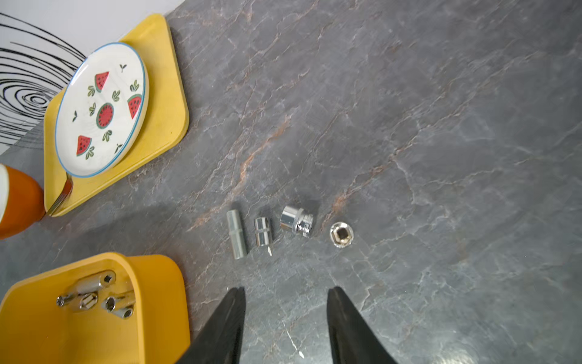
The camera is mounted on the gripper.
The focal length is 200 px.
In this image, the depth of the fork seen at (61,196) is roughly 0.339 m.
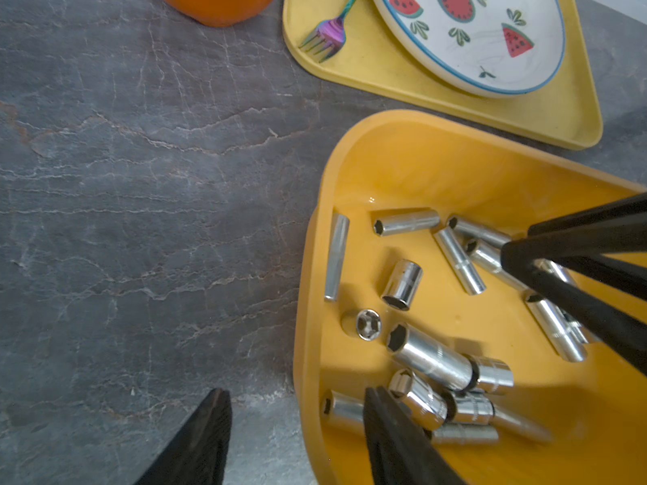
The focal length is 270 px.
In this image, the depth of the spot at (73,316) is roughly 0.120 m.
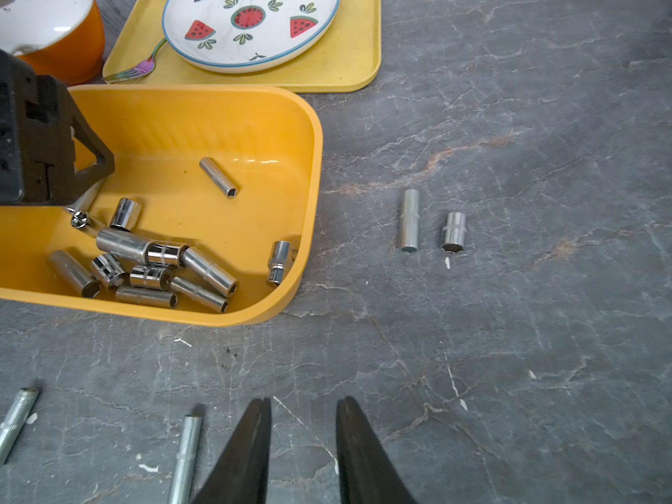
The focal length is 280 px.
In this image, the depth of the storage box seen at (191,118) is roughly 0.220 m.
